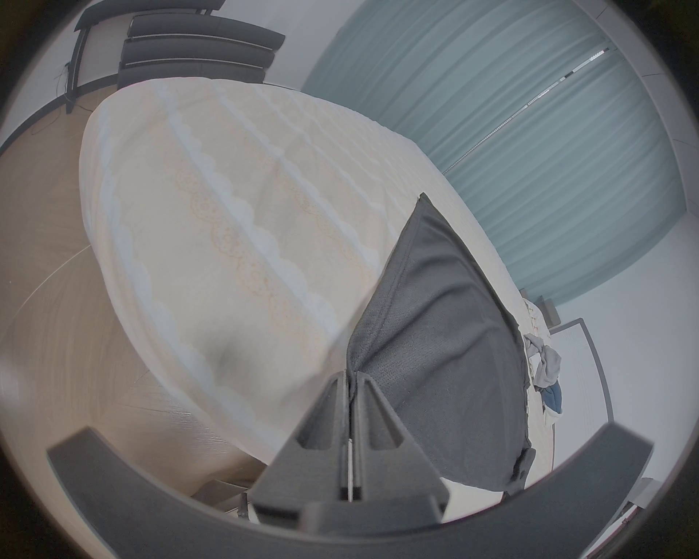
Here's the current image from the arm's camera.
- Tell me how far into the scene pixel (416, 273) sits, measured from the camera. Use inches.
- ~7.9 inches
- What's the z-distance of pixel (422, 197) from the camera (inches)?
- ~14.4 inches
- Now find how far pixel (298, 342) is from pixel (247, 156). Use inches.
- ~6.4 inches
